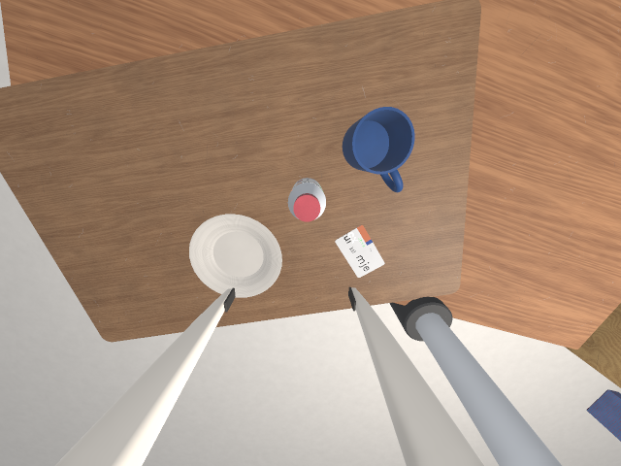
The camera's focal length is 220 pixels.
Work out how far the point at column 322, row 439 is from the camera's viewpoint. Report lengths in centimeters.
Around 179.0 centimetres.

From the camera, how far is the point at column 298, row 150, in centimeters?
Around 31.9 centimetres.

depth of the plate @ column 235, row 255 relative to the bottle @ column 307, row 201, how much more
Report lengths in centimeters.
Around 13.4 centimetres.

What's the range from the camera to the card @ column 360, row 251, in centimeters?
Around 37.3 centimetres.

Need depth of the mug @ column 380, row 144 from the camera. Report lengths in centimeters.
Around 31.4 centimetres.

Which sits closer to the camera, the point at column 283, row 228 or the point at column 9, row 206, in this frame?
The point at column 283, row 228.

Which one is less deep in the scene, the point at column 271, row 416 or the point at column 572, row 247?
The point at column 572, row 247.

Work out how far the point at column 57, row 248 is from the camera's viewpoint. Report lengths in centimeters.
Around 36.5 centimetres.

